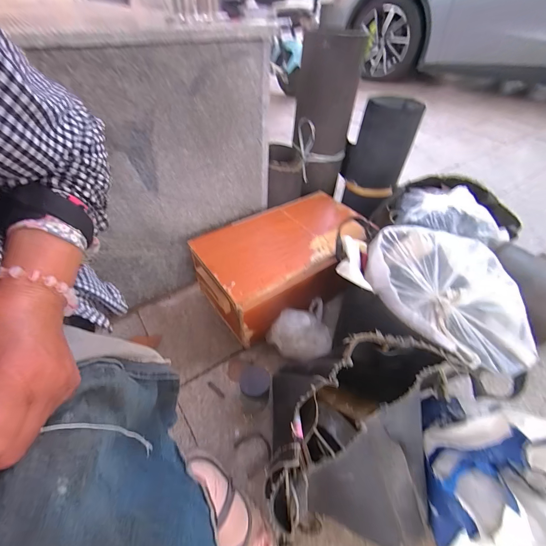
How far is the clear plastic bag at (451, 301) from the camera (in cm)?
50.8
